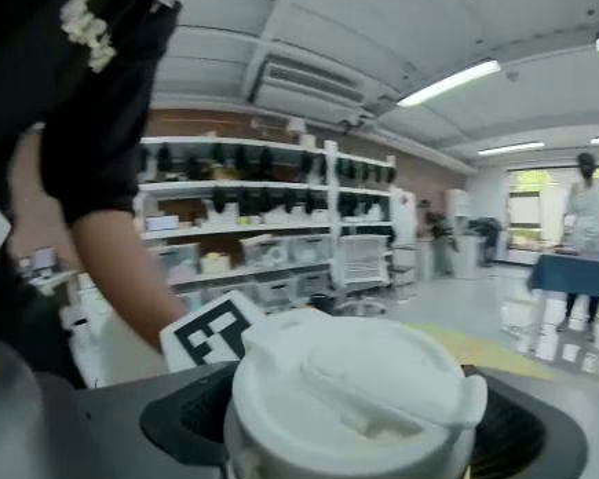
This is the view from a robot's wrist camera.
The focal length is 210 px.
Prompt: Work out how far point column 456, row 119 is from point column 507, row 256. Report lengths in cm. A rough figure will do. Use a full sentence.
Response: In the real scene, point column 456, row 119 and point column 507, row 256 are separated by 375 cm, point to point.

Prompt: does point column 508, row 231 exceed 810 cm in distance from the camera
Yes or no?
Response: No.

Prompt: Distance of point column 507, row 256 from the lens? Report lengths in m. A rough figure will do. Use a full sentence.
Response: Along the camera's viewing axis, point column 507, row 256 is 3.53 m out.

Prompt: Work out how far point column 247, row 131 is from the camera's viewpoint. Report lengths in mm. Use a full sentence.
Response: Along the camera's viewing axis, point column 247, row 131 is 2756 mm out.

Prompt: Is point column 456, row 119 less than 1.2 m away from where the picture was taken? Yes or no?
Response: No.

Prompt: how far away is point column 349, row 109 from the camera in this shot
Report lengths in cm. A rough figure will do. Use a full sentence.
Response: The distance between the lens and point column 349, row 109 is 248 cm.

